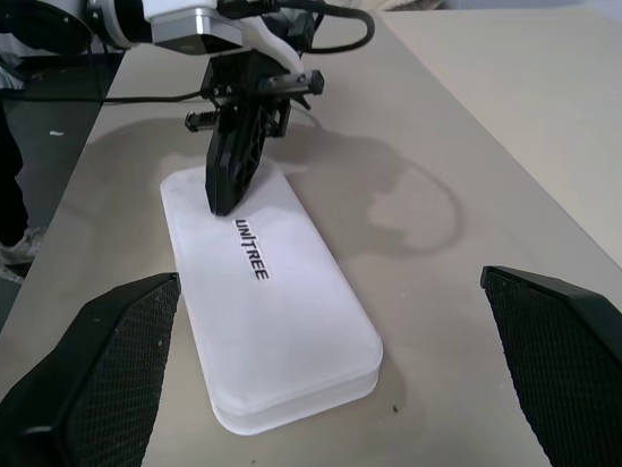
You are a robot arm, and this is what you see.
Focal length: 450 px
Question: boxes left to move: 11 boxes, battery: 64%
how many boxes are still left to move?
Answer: there are 11 boxes left to move.

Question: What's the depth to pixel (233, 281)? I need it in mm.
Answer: approx. 254 millimetres

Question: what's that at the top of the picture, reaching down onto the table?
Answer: it's a robot arm with a black gripper.

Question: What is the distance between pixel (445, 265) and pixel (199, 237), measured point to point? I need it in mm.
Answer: approx. 158 millimetres

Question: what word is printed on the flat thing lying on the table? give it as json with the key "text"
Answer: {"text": "UNITREE"}

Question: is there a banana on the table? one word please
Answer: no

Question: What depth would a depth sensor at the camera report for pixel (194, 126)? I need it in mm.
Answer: approx. 331 millimetres

